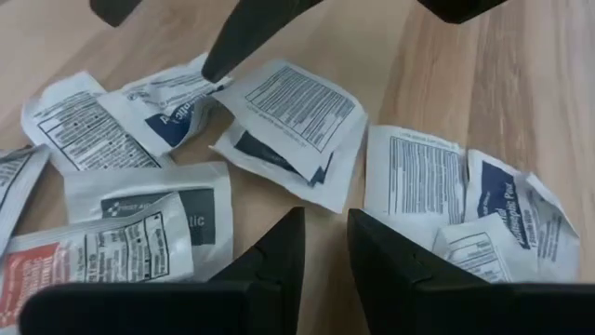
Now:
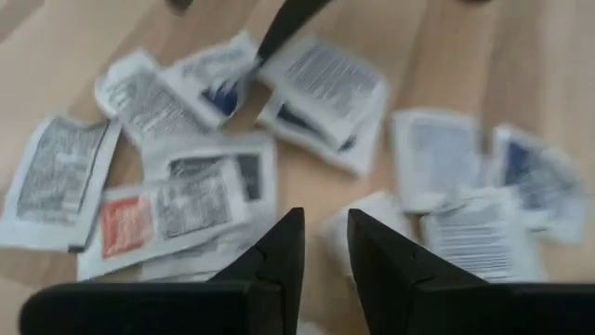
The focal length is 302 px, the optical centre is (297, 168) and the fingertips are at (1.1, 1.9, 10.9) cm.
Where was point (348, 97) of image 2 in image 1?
[319, 123]
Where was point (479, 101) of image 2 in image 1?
[462, 128]
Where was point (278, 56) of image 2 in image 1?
[240, 78]
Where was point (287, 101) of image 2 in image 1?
[249, 128]
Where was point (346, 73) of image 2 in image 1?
[317, 98]
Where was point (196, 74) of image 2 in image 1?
[146, 99]
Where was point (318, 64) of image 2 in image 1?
[286, 87]
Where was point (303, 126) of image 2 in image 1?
[267, 156]
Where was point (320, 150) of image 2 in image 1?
[286, 183]
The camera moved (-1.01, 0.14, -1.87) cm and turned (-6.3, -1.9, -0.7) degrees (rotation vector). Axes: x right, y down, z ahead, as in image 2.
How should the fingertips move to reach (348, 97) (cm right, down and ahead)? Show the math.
Same point in image 1: (319, 123)
Lens distortion: small
Corrected for the turn = (319, 123) rotated by (6.3, 1.9, 0.7) degrees = (330, 88)
Parallax in x = 330 - 348 = -18 px
Pixels from centre = 330 - 297 = 33 px
Depth = (focal length * move right - pixels from centre * move ahead) / parallax = (302 * (-1.01) - 33 * (-1.87)) / (-18) = (-305.02 - (-61.71)) / (-18) = -243.31 / (-18) = 13.5 cm
Right of the camera = (x - centre x) * depth / focal length = (348 - 297) * 13.5 / 302 = 2.3 cm
Down from the camera = (y - centre y) * depth / focal length = (97 - 168) * 13.5 / 302 = -3.2 cm
From the fingertips = (right, down, depth) - fingertips = (2.3, -3.2, 13.5) - (1.1, 1.9, 10.9) = (1.2, -5.1, 2.6) cm
Between the fingers? no
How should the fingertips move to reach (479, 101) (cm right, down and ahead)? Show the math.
Same point in image 1: (462, 128)
Lens distortion: small
Corrected for the turn = (462, 128) rotated by (6.3, 1.9, 0.7) degrees = (480, 95)
Parallax in y = 95 - 101 = -6 px, too small to triangulate
Estimated depth ~ 15.7 cm
Right of the camera = (x - centre x) * depth / focal length = (479 - 297) * 15.7 / 302 = 9.5 cm
Down from the camera = (y - centre y) * depth / focal length = (101 - 168) * 15.7 / 302 = -3.5 cm
From the fingertips = (right, down, depth) - fingertips = (9.5, -3.5, 15.7) - (1.1, 1.9, 10.9) = (8.4, -5.4, 4.8) cm
Between the fingers? no
